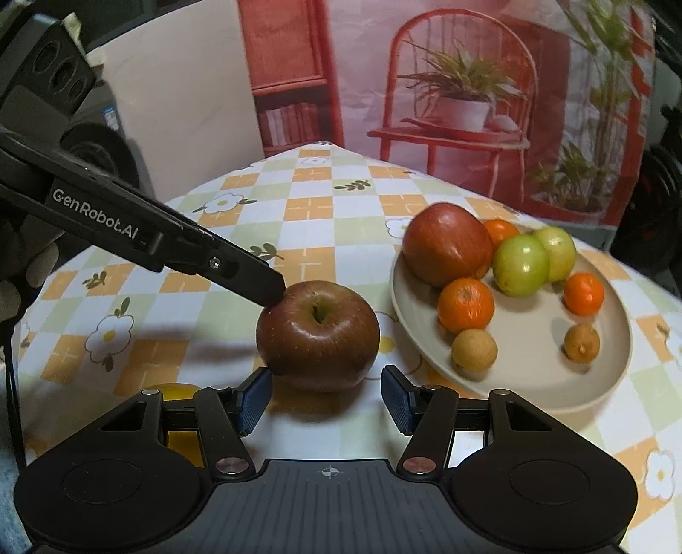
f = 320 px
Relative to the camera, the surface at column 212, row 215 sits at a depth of 0.37 m.
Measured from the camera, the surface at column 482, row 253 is 0.20 m away.
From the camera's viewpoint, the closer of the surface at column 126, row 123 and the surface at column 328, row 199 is the surface at column 328, row 199.
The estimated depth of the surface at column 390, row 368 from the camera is 0.13 m.
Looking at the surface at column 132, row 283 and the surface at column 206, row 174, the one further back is the surface at column 206, row 174.
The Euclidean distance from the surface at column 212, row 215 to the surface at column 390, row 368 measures 0.32 m.
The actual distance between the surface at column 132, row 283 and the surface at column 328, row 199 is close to 0.24 m.
